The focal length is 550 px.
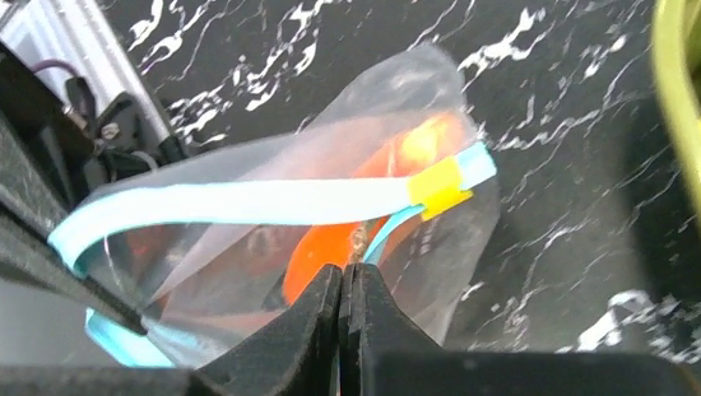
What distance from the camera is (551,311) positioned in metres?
0.344

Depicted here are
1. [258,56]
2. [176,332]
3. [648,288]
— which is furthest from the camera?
[258,56]

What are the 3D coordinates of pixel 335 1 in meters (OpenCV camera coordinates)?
(-0.011, -0.156, 0.445)

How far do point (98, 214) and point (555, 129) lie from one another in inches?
11.54

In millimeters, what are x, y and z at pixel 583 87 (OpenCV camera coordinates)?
(150, -71, 351)

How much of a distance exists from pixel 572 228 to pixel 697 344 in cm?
9.6

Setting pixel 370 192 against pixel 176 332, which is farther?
pixel 176 332

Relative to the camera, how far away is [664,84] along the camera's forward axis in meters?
0.179

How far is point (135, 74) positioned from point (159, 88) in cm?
3.6

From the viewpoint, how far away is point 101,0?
22.72 inches

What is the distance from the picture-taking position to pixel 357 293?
115mm

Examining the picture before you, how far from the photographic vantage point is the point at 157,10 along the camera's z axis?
53.7 cm

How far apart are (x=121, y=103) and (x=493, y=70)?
349 millimetres

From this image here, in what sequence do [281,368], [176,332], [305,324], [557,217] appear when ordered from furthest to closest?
1. [557,217]
2. [176,332]
3. [305,324]
4. [281,368]

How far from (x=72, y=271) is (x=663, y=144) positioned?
12.61 inches

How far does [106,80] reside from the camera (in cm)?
55.8

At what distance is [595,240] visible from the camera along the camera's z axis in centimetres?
33.7

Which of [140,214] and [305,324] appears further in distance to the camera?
[140,214]

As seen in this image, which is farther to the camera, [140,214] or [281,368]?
[140,214]

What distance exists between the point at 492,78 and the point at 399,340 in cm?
32.3

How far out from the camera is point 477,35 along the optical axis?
387 millimetres

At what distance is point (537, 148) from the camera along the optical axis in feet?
1.181

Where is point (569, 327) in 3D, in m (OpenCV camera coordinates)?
(0.137, 0.081, 0.338)
